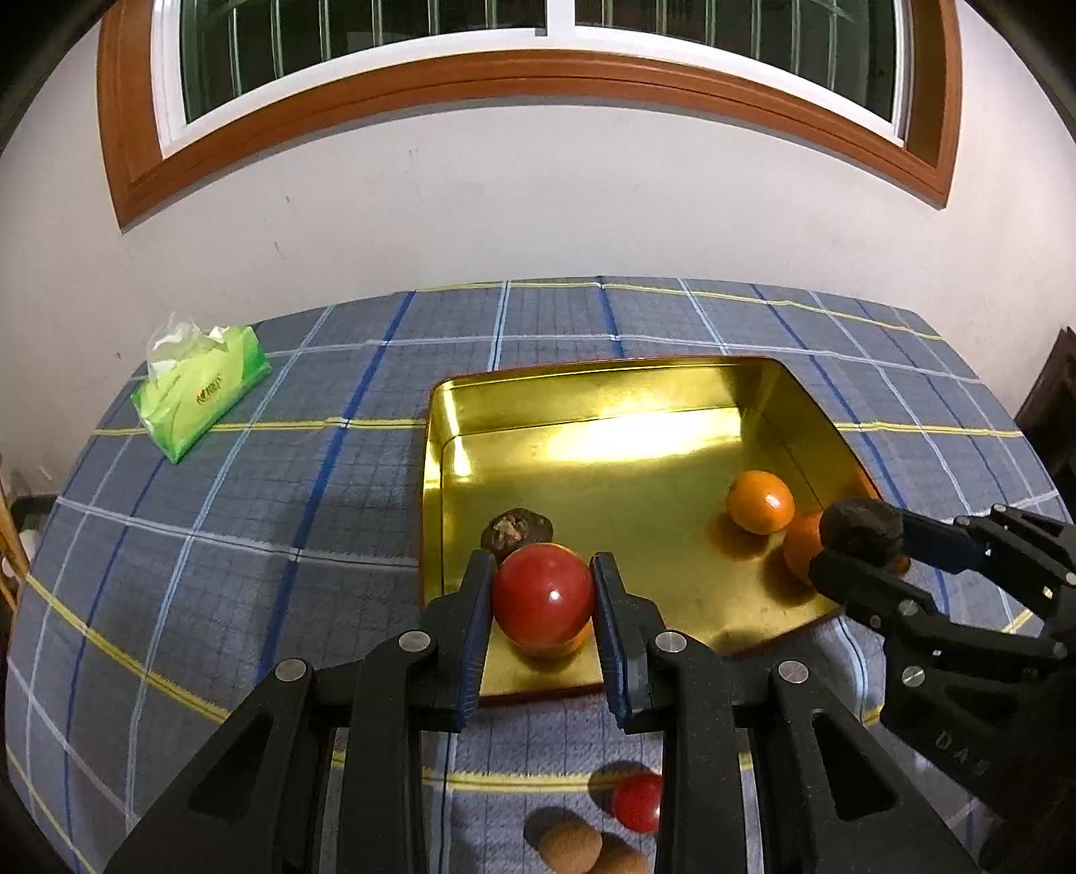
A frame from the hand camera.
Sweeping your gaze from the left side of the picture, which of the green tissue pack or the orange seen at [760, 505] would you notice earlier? the green tissue pack
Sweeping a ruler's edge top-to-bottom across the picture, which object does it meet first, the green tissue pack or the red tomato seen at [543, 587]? the green tissue pack
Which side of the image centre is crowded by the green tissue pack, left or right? left
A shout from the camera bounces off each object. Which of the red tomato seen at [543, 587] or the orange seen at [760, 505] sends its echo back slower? the orange
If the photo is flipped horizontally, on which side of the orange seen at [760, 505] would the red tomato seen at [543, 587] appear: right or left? right
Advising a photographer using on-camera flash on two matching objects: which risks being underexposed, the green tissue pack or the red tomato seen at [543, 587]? the green tissue pack
